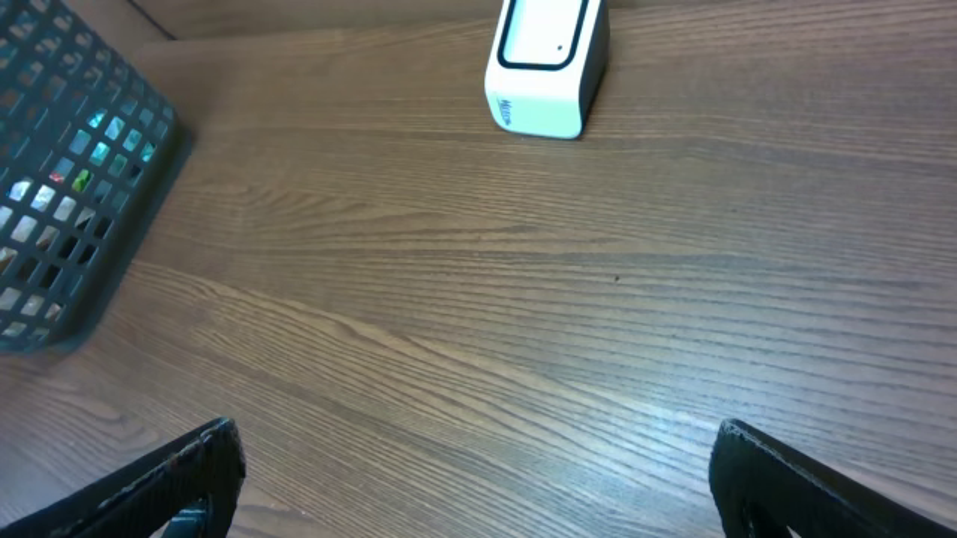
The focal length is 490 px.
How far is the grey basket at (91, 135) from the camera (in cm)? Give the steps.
Real span ≈ 33.7 cm
Opposite edges: (91, 32), (91, 328)
Apparent span = 328 - 32 = 296 px
Distance = focal length · real span / apparent span = 490 · 33.7 / 296 = 55.8 cm
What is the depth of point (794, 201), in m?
0.35
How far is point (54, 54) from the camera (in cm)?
50.0
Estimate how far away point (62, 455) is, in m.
0.52
